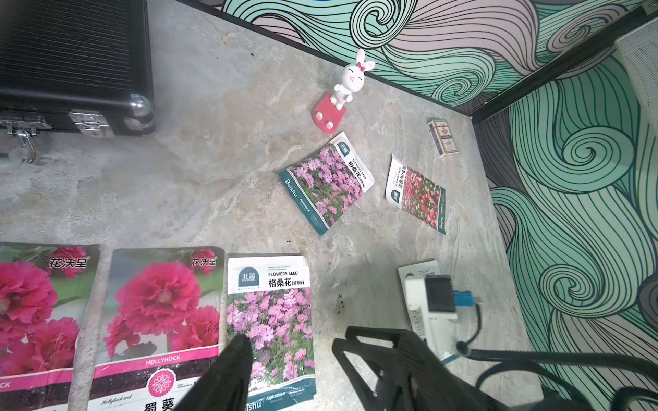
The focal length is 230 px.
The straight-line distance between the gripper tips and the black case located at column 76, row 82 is 31.5cm.
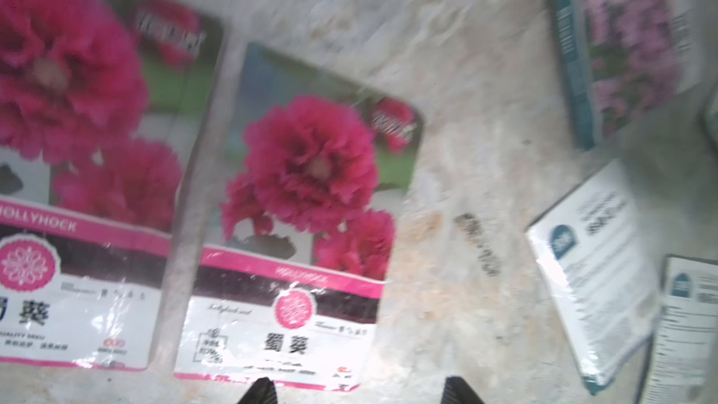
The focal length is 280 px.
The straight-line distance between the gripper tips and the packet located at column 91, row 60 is 17.6cm.
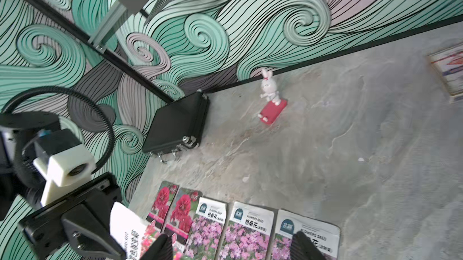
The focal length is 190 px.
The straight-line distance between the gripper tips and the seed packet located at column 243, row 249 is 35.1cm.
